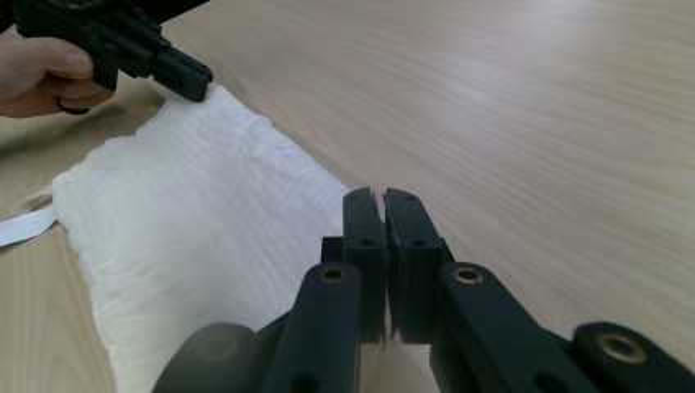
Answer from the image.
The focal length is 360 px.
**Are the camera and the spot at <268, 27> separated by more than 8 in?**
Yes

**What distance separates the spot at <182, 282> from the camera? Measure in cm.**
19.4 cm

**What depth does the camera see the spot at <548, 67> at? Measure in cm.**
25.6 cm

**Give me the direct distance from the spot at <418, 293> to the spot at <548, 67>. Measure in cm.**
24.9 cm

